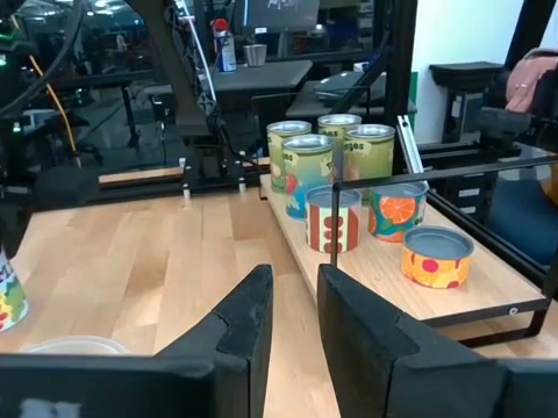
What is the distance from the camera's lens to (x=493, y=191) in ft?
2.693

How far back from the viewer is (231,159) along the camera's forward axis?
2.520 ft

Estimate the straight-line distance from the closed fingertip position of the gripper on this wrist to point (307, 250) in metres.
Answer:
0.332

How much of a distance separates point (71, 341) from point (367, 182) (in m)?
0.278

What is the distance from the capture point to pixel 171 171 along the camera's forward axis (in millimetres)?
806

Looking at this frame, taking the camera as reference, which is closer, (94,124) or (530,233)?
(530,233)

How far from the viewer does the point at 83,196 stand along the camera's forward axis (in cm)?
35.1

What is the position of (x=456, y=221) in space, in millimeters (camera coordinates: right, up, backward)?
(266, -19, -581)

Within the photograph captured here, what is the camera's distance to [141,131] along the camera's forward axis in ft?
11.368

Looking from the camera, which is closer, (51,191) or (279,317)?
(51,191)

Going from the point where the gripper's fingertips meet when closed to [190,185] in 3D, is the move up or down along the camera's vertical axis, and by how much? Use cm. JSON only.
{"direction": "up", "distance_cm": 6.5}

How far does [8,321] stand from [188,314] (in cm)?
19.8

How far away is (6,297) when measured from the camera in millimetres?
385

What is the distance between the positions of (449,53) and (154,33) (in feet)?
10.946

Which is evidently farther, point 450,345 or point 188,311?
point 188,311

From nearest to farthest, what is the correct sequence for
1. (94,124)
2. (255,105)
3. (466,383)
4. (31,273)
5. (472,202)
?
(466,383)
(31,273)
(472,202)
(255,105)
(94,124)

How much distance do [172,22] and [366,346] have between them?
598 millimetres

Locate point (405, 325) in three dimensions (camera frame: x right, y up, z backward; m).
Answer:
(0.023, -0.022, -0.070)

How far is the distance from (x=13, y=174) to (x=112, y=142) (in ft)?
11.314

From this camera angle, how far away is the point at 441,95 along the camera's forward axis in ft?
11.342

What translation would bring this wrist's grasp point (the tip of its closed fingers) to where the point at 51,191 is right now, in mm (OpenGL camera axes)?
(-213, 37, -223)

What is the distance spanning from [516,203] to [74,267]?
1264 mm

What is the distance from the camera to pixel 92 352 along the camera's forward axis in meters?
0.303

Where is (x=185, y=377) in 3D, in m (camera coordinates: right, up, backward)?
(-0.009, -0.016, -0.035)

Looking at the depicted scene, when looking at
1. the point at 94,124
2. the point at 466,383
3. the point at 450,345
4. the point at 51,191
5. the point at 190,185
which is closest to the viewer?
the point at 466,383

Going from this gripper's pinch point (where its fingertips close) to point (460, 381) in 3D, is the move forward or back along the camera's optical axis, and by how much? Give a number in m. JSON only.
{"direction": "back", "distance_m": 0.067}

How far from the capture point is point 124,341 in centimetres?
37.4
